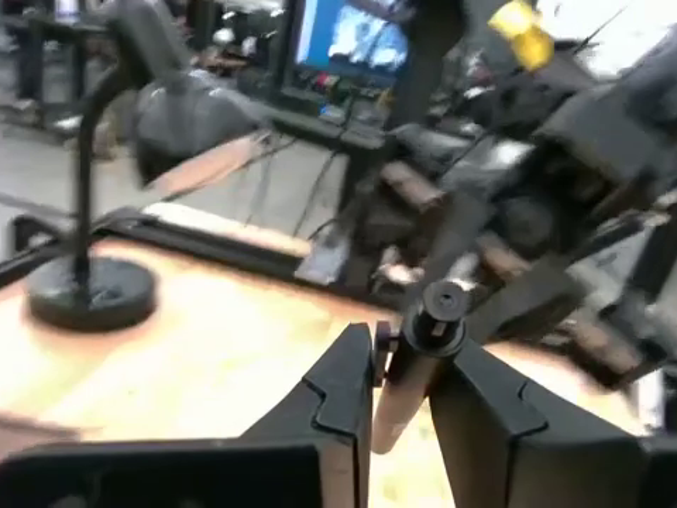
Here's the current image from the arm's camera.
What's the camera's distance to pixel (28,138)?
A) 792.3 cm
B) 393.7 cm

B) 393.7 cm

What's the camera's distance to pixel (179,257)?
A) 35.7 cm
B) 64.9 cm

B) 64.9 cm

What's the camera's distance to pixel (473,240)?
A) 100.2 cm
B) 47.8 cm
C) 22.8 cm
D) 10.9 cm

C) 22.8 cm

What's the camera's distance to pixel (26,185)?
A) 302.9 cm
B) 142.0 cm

A) 302.9 cm

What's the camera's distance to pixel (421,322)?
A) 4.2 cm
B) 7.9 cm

B) 7.9 cm

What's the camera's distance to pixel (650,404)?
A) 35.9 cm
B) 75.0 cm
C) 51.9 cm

C) 51.9 cm

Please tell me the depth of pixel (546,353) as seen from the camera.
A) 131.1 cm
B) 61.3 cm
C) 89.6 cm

B) 61.3 cm

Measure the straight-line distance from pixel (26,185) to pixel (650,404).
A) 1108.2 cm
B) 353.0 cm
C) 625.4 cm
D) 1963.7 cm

B) 353.0 cm

